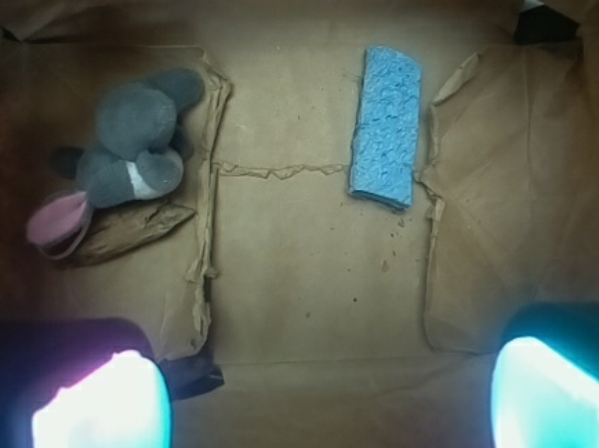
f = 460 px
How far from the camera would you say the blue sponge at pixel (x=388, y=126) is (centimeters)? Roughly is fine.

19 centimeters.

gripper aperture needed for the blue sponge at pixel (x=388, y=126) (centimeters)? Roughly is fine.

3 centimeters.

